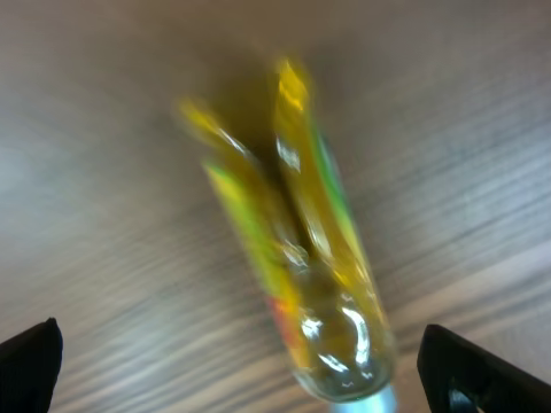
Prompt: Ranking the spot at x=483, y=386 and the spot at x=28, y=86 by distance from the camera, which comes out farther? Tell me briefly.
Response: The spot at x=28, y=86 is further.

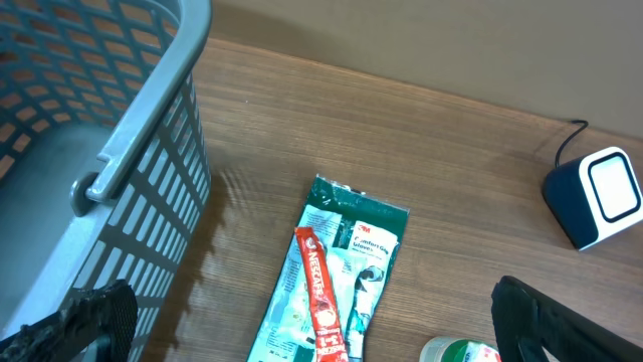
Prompt: Ranking the spot at x=567, y=87 and the spot at x=184, y=54 by distance from the camera, which comes out farther? Tell me briefly.
Response: The spot at x=567, y=87 is further.

